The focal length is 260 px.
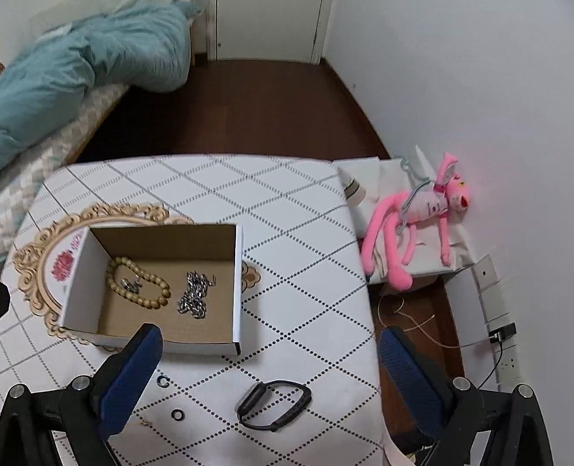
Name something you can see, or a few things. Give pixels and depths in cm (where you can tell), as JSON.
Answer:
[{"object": "bead bracelet", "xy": [138, 282]}, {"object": "box", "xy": [238, 277], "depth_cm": 23.0}, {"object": "black band", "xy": [274, 405]}]

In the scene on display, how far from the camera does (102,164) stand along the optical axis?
0.392 metres

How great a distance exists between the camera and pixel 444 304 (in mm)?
746

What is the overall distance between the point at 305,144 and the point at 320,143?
0.083 metres

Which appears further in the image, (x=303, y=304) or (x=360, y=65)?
(x=360, y=65)

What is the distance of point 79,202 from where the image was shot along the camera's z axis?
1.109 feet

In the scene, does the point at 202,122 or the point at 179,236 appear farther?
the point at 202,122

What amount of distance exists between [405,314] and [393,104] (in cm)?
87.9

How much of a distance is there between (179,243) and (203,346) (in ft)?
0.412

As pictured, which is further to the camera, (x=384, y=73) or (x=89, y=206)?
(x=384, y=73)

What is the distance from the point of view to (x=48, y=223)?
1.007 ft

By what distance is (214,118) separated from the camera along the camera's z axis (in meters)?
1.253

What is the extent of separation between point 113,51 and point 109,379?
870 mm

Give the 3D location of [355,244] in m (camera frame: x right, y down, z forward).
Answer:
(0.095, 0.015, 0.361)

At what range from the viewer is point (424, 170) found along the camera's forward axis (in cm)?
75.4

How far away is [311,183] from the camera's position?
41.5 cm

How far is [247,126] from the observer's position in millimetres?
1236

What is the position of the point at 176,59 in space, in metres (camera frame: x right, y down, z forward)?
(-0.500, -0.837, 0.975)
